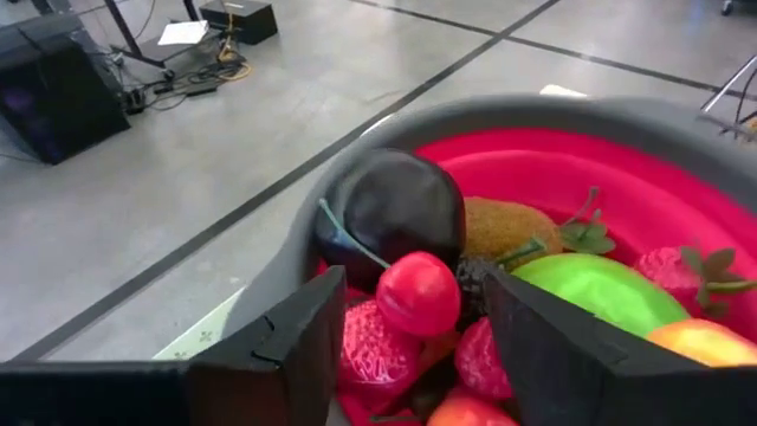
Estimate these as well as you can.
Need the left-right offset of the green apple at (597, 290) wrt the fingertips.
right: 5.8 centimeters
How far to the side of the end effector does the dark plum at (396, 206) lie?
left: 0.5 centimeters
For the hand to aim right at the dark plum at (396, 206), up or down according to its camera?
up
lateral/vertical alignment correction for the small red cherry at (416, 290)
left: 0.0 centimeters, then down: 0.1 centimeters
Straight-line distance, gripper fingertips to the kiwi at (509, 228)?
7.3 centimeters
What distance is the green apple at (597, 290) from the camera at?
12.0 centimeters
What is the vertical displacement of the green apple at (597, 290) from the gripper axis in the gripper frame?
down: 0.8 centimeters
